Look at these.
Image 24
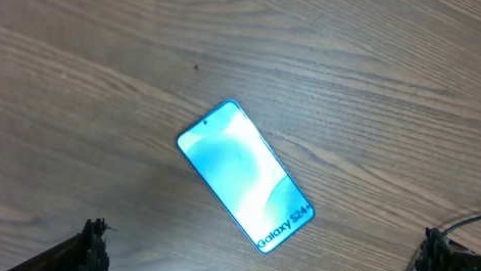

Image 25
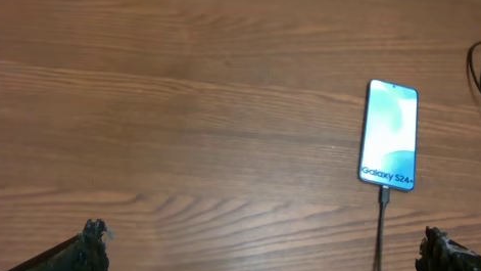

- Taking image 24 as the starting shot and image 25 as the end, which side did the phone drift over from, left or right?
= left
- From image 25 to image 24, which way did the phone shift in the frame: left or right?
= left
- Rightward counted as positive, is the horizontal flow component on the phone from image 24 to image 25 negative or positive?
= positive
